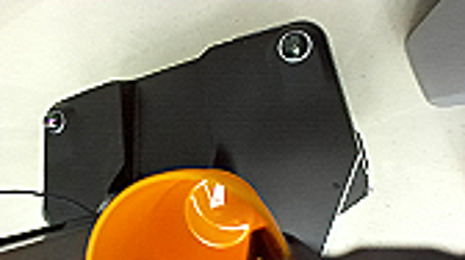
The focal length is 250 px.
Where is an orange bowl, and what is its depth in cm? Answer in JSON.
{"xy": [184, 225], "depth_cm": 16.5}
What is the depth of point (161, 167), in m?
0.50
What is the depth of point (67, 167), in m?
0.55
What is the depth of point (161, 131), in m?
0.52
